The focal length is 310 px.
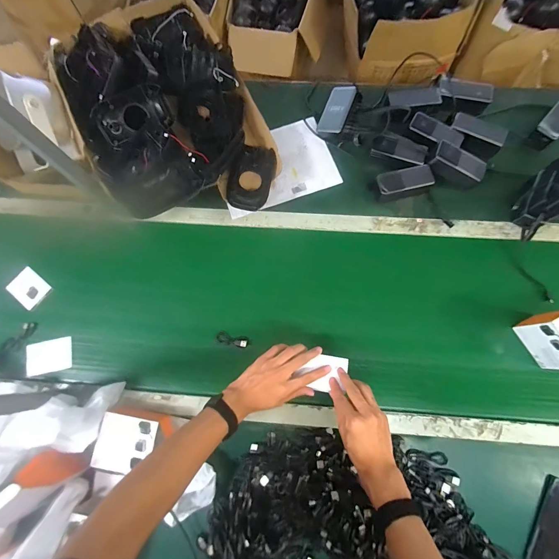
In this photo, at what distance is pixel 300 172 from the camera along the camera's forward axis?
2.609 feet

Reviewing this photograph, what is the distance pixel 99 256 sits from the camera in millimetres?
756

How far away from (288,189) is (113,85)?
0.432m

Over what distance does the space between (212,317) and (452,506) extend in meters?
0.627

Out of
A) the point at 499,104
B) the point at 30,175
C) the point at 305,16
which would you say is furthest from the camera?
the point at 305,16

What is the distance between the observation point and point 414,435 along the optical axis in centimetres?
65.4

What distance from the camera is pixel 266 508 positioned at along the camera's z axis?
612mm

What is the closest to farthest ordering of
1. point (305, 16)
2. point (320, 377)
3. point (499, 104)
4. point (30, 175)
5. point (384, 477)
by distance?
point (384, 477) → point (320, 377) → point (30, 175) → point (499, 104) → point (305, 16)

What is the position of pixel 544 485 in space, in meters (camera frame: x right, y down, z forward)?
(0.508, 0.393, 0.616)

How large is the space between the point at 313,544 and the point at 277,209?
27.21 inches

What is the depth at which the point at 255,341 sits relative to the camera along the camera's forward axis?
32.92 inches

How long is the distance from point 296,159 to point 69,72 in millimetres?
553

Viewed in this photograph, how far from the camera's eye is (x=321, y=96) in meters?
0.852

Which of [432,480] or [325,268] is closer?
[432,480]

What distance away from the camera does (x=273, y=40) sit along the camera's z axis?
1375 millimetres

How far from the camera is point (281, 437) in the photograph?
63.9 cm

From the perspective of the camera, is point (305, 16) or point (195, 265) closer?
point (195, 265)

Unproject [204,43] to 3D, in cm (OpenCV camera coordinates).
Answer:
(-18.2, -56.7, 73.9)

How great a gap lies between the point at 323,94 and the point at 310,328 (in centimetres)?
63.9

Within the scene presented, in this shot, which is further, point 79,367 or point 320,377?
point 79,367

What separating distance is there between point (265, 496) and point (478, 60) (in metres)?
1.860

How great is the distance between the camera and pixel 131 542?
35.8 centimetres

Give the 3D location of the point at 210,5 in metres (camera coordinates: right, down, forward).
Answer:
(-0.295, -1.172, 1.312)
